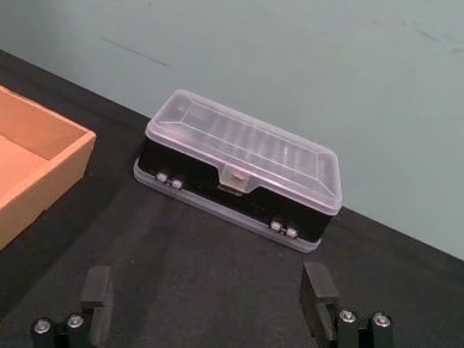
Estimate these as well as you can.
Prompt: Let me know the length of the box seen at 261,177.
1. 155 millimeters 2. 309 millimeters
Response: 1. 155 millimeters

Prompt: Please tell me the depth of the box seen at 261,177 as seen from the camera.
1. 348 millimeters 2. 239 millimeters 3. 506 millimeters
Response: 1. 348 millimeters

